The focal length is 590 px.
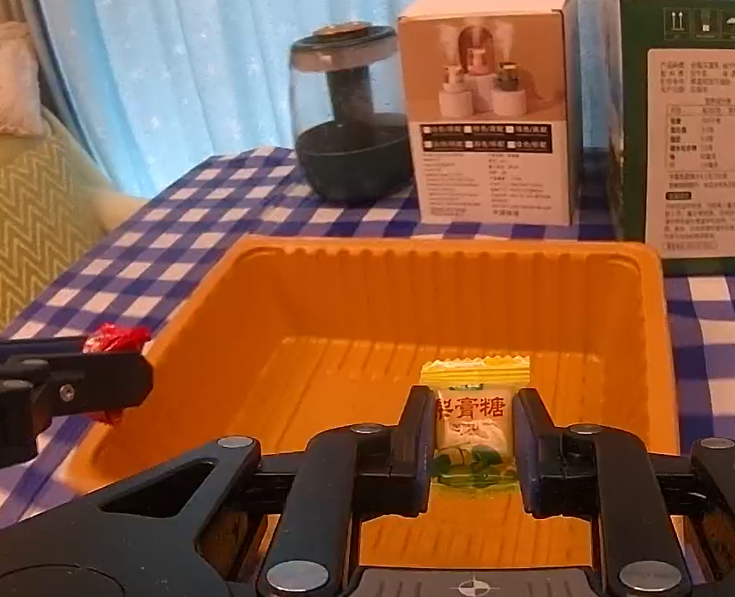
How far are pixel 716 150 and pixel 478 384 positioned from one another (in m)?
0.30

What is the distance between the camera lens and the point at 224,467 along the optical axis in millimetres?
87

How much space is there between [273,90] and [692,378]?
2.851 ft

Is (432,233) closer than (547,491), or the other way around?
(547,491)

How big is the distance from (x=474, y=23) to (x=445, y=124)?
0.09 meters

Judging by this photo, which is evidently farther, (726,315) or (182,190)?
(182,190)

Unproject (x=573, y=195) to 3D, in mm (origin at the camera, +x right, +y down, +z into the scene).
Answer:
(173, -87, 482)

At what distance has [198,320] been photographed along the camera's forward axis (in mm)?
357

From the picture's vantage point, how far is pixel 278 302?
41.0cm

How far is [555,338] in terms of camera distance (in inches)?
13.74

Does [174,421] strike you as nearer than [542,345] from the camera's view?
Yes

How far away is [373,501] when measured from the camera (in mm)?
91

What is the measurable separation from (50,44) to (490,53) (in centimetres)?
129.0

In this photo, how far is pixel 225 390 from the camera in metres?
0.37

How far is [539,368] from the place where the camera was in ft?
1.14

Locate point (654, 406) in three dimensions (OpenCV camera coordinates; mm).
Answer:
(119, 48, 230)

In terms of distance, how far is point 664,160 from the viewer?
13.75 inches
